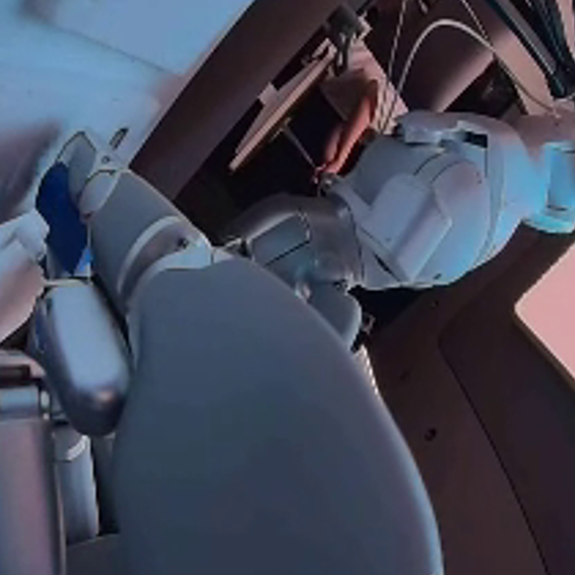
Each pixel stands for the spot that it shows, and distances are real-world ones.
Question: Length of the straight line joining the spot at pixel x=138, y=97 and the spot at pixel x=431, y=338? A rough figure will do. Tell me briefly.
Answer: 9 feet

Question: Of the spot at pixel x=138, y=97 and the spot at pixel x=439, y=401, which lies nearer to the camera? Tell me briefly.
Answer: Should be the spot at pixel x=138, y=97.

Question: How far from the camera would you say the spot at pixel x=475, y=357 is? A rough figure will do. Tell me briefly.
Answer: That's 7 feet.

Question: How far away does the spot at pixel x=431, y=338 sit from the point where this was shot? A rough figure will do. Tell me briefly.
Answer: Roughly 9 feet from the viewpoint.

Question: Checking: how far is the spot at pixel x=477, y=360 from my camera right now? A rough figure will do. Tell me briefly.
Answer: Somewhere near 7 feet.

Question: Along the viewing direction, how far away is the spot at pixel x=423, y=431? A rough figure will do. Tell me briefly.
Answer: Around 7 feet.

